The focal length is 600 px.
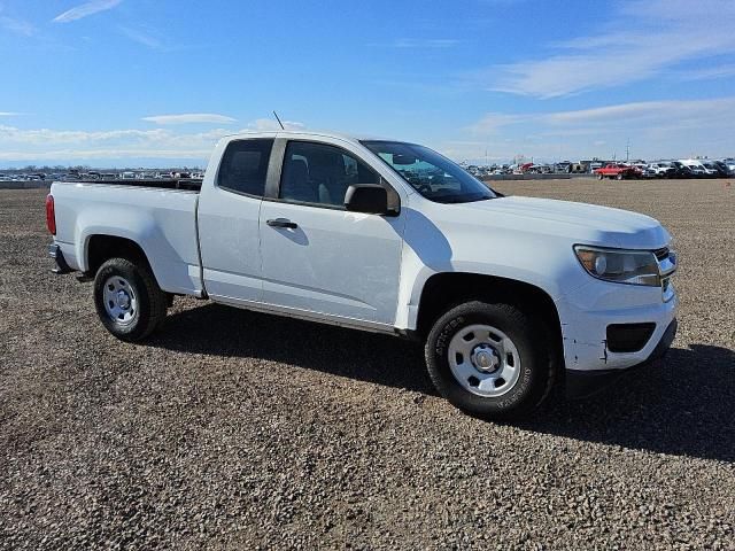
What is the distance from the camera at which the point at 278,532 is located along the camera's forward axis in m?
2.94

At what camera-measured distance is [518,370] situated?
400cm

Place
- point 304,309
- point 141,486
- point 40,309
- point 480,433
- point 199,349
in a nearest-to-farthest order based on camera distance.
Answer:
point 141,486 < point 480,433 < point 304,309 < point 199,349 < point 40,309

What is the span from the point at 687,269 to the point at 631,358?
6581mm

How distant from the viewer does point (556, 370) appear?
4.03 metres

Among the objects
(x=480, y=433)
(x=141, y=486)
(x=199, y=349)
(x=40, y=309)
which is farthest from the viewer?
(x=40, y=309)

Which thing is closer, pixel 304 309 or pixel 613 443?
pixel 613 443

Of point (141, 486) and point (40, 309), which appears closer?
point (141, 486)

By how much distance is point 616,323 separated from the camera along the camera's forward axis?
12.3 feet

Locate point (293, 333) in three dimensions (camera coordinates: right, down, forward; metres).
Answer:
(-0.76, 0.60, 6.16)

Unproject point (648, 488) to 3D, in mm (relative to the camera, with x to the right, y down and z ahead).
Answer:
(1550, 1176, 3299)

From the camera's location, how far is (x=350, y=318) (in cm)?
461

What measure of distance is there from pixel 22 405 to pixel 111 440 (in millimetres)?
1051

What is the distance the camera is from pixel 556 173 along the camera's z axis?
77.9 meters

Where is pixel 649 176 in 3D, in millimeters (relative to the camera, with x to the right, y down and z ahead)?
(29410, -10362, 62344)

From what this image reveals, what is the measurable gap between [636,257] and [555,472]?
1.46 m

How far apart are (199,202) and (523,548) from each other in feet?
12.3

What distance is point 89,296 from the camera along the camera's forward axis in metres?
7.89

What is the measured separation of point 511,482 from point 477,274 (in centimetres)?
139

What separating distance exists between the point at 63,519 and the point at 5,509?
37 centimetres

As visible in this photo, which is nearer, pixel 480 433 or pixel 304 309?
pixel 480 433

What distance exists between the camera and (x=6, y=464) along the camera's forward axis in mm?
3584

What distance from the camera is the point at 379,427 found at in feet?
13.3
